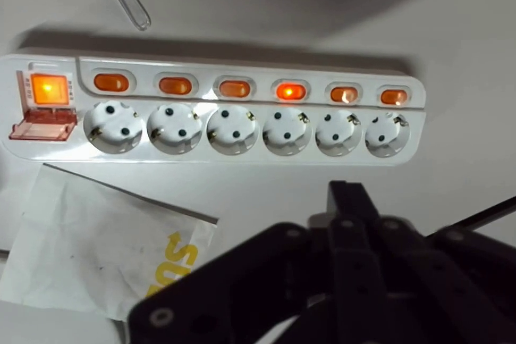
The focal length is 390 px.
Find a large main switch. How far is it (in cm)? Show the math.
Location: (50, 89)
Edges: (32, 90), (67, 90)
Size in pixels = 67 - 32 = 35 px
True size ≈ 2.2 cm
Distance from the camera = focal length × true size / size in pixels = 390 × 2.2 / 35 = 24.5 cm
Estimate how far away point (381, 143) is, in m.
0.335
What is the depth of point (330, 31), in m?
0.313
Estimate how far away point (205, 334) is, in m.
0.088
